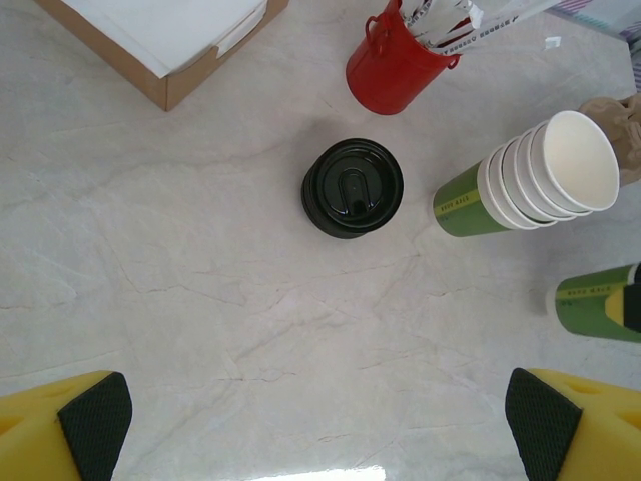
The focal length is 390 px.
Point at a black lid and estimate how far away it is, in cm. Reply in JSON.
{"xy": [353, 189], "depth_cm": 38.7}
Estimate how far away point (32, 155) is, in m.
0.334
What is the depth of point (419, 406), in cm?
41.7
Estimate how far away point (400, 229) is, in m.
0.453
